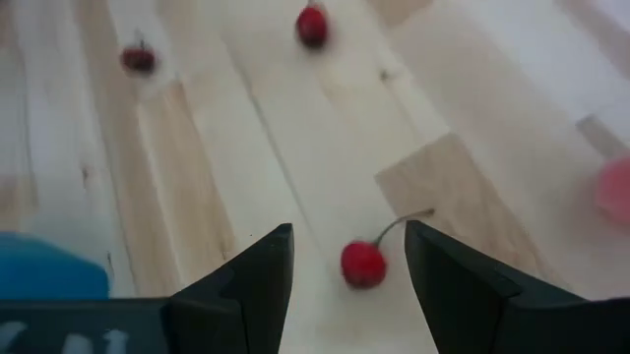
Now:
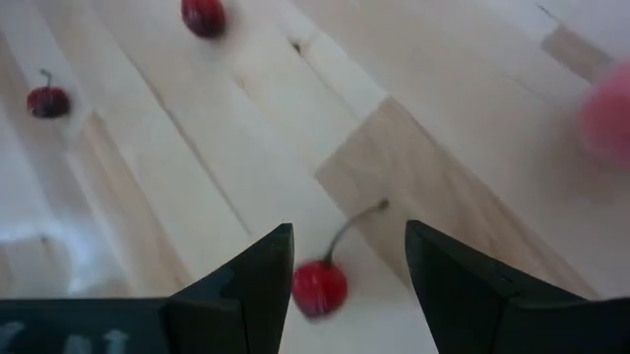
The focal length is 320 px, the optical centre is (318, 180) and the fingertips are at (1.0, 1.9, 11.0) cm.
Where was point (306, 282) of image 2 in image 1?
[355, 259]
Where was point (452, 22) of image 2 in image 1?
[511, 90]
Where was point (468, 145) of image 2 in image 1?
[506, 182]
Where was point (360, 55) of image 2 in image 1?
[434, 96]
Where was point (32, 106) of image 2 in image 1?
[127, 59]
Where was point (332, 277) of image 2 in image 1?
[377, 259]
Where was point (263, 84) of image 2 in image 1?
[347, 96]
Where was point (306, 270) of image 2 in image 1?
[356, 249]
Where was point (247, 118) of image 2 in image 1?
[326, 120]
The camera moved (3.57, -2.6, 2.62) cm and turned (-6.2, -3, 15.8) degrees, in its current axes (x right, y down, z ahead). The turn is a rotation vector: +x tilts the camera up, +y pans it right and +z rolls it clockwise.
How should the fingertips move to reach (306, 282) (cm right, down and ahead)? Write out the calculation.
In image 1: (355, 259)
Lens distortion: small
Without the rotation = (355, 259) rotated by (6.2, 3, -15.8) degrees = (386, 209)
Shift in x = 386 - 306 = 80 px
Pixels from centre = 386 - 318 = 68 px
Depth = (focal length × move right - pixels from centre × move ahead) / shift = (320 × 3.57 - 68 × 2.62) / 80 = (1142.4 - 178.16) / 80 = 964.24 / 80 = 12.1 cm
Right of the camera = (x - centre x) × depth / focal length = (306 - 318) × 12.1 / 320 = -0.5 cm
Down from the camera = (y - centre y) × depth / focal length = (282 - 180) × 12.1 / 320 = 3.9 cm
Offset = (right, down, depth) - fingertips = (-0.5, 3.9, 12.1) - (1.0, 1.9, 11.0) = (-1.5, 2.0, 1.1) cm
Would the fingertips close on that exact spot? no
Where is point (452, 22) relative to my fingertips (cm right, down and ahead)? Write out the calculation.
In image 1: (511, 90)
Lens distortion: small
Without the rotation = (511, 90) rotated by (6.2, 3, -15.8) degrees = (505, -9)
Shift in x = 505 - 452 = 53 px
Pixels from centre = 505 - 318 = 187 px
Depth = (focal length × move right - pixels from centre × move ahead) / shift = (320 × 3.57 - 187 × 2.62) / 53 = (1142.4 - 489.94) / 53 = 652.46 / 53 = 12.3 cm
Right of the camera = (x - centre x) × depth / focal length = (452 - 318) × 12.3 / 320 = 5.2 cm
Down from the camera = (y - centre y) × depth / focal length = (22 - 180) × 12.3 / 320 = -6.1 cm
Offset = (right, down, depth) - fingertips = (5.2, -6.1, 12.3) - (1.0, 1.9, 11.0) = (4.2, -8.0, 1.3) cm
Would the fingertips close on that exact spot? no
